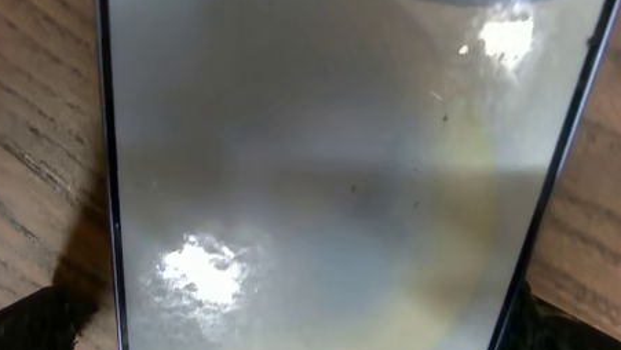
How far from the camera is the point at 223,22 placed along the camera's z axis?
0.074 m

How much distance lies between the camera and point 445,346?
10.1 cm

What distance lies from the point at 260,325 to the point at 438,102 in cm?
5.9

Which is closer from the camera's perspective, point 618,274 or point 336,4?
point 336,4

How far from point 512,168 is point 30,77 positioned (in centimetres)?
9.0

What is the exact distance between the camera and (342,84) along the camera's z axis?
0.078m

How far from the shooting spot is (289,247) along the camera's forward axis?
0.090 metres

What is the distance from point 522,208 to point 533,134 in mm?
15

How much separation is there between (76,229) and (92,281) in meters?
0.013

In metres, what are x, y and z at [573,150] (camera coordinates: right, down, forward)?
(0.049, -0.005, 0.085)

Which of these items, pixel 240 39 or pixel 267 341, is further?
pixel 267 341

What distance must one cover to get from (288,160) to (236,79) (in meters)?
0.018

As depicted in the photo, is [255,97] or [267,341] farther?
[267,341]

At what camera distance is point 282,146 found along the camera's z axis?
8.2cm

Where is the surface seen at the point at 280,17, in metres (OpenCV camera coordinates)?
(-0.005, -0.026, 0.073)

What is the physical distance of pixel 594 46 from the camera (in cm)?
7.7

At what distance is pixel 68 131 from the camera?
0.082 meters

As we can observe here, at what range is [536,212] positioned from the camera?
9.0cm

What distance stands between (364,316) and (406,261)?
0.052 feet

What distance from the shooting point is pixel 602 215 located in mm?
91

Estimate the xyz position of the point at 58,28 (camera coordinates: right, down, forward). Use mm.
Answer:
(-43, -25, 74)
